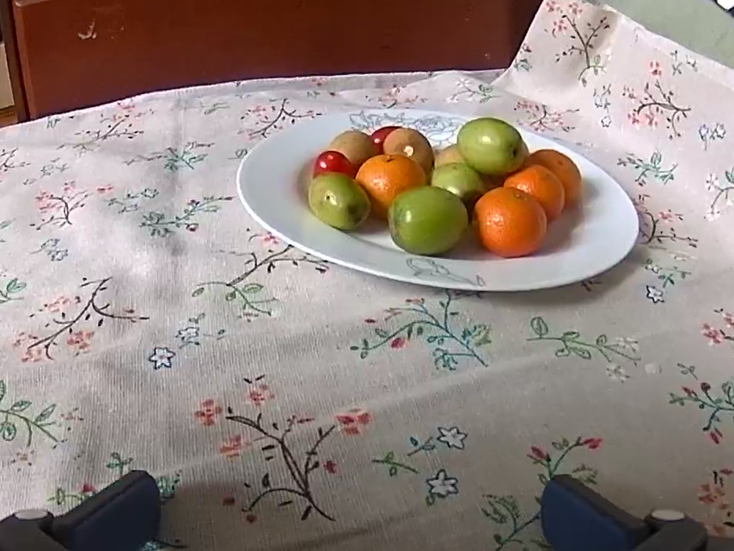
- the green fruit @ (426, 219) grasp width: 3 centimetres.
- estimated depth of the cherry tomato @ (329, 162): 27 centimetres.
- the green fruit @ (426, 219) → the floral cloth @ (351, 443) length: 10 centimetres.
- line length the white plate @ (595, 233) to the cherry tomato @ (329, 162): 13 centimetres.
